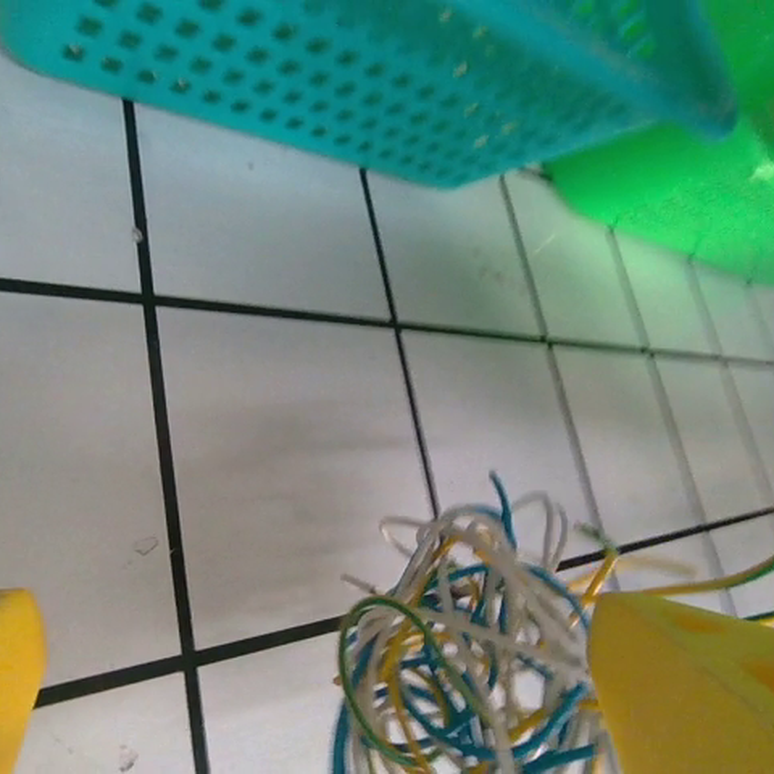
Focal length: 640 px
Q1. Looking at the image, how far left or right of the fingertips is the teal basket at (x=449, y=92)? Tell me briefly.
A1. Around 1.7 in right.

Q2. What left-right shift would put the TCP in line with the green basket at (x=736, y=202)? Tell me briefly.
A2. Probably 8.6 in right.

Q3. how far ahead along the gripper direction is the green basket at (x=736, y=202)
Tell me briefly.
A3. Looks like 10.4 in.

